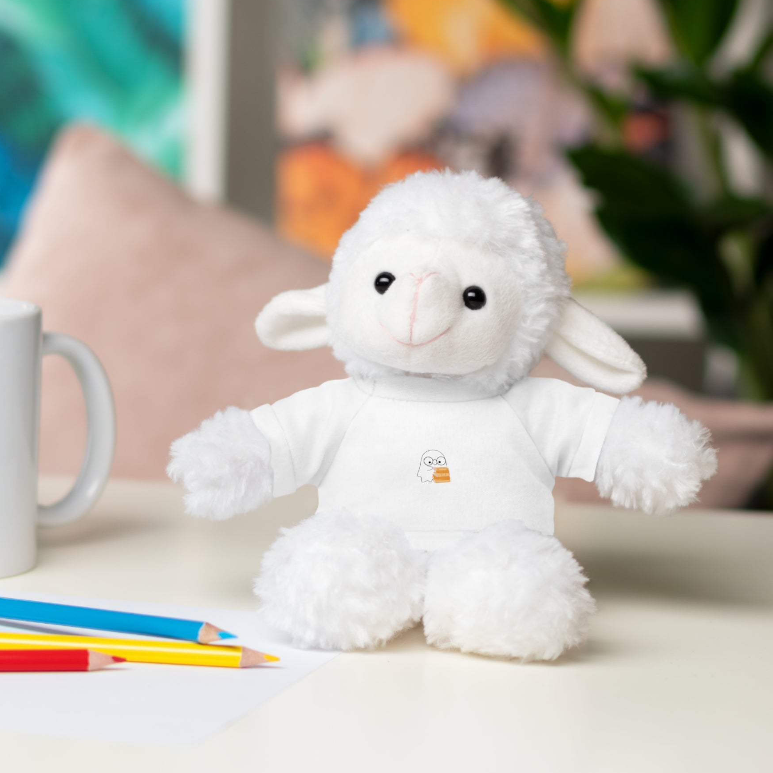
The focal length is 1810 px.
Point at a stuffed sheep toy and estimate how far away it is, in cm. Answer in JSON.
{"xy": [440, 435], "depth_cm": 71.0}
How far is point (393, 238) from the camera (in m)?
0.71
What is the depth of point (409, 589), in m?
0.69
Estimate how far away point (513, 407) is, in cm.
72.1
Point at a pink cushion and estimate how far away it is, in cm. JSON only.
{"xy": [151, 303], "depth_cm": 118.7}
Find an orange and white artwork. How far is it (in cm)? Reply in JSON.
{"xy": [447, 97], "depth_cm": 204.9}
